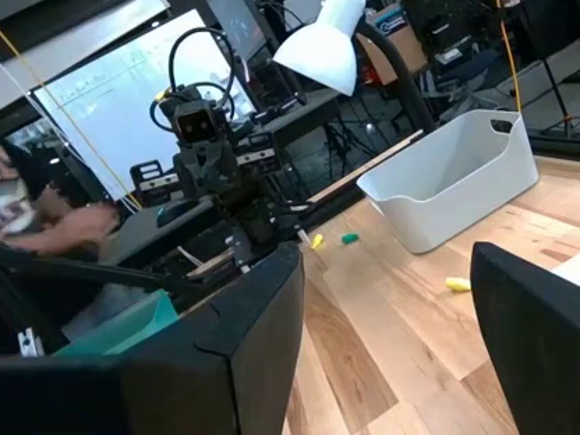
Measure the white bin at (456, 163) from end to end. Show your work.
Real span ≈ 18.3 cm
Edge pixels: (386, 219), (524, 132)
Span in the image = √((524 − 386)² + (219 − 132)²) = 163 px
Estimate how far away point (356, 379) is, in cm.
38.1
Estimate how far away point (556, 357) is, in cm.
7.0
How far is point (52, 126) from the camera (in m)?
3.154
